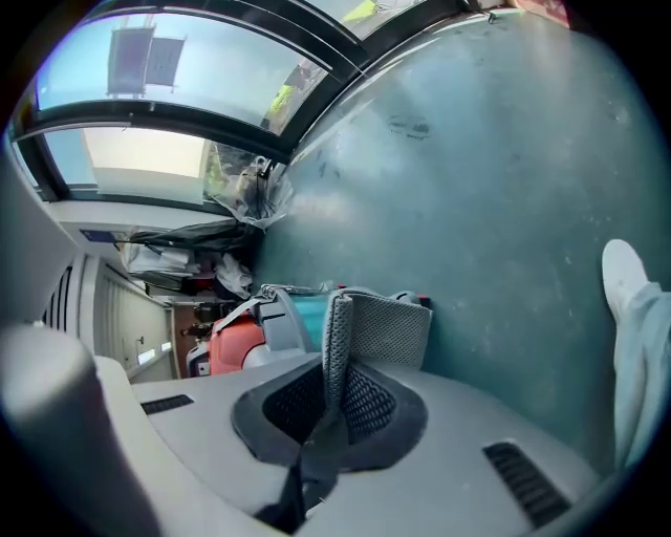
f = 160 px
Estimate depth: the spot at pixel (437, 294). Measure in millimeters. Close to 355 millimeters.
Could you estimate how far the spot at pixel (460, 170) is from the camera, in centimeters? Estimated at 30 centimeters.
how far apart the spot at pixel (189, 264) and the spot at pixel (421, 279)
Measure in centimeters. It's about 184 centimeters.
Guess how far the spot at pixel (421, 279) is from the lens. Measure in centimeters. Depth: 39 centimeters.
